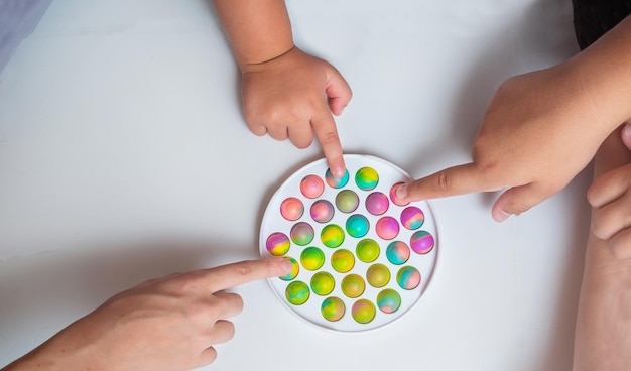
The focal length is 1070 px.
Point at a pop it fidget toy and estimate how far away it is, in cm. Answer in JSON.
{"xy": [349, 245], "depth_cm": 73.6}
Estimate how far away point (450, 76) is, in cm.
76.7
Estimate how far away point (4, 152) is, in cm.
75.5
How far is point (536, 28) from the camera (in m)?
0.772
